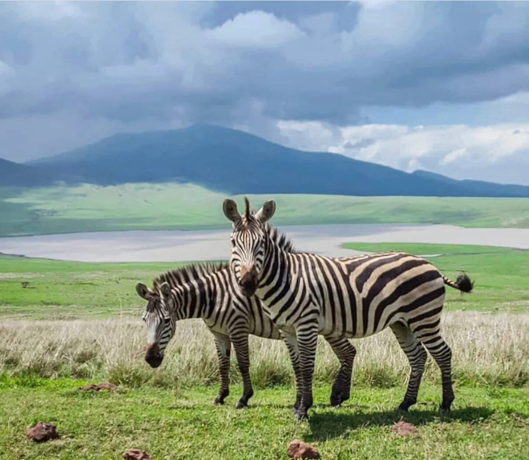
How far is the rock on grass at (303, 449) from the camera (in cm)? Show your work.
Edge pixels: (286, 452), (318, 452)
True span ≈ 29.4 cm
Span in the image = 318 - 286 = 32 px
Focal length ≈ 600 px
Depth = focal length * true span / span in the image = 600 * 29.4 / 32 = 551.2 cm
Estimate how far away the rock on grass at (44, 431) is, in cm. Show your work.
Edge pixels: (26, 435), (56, 428)
True span ≈ 30.9 cm
Span in the image = sqrt((56 - 26)^2 + (435 - 428)^2) = 31 px
Depth = focal length * true span / span in the image = 600 * 30.9 / 31 = 598.1 cm
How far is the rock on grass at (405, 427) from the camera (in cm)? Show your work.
Edge pixels: (391, 426), (417, 431)
True span ≈ 27.1 cm
Span in the image = sqrt((417 - 391)^2 + (431 - 426)^2) = 26 px
Depth = focal length * true span / span in the image = 600 * 27.1 / 26 = 625.4 cm
